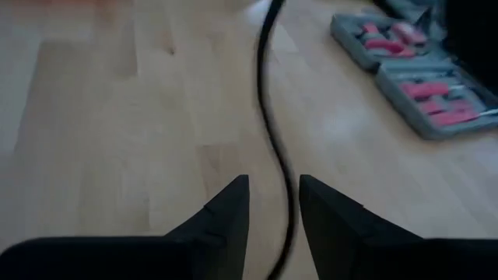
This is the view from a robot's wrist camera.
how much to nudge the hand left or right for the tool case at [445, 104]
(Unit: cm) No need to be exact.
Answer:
26cm to the right
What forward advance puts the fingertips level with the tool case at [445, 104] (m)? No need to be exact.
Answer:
0.24m
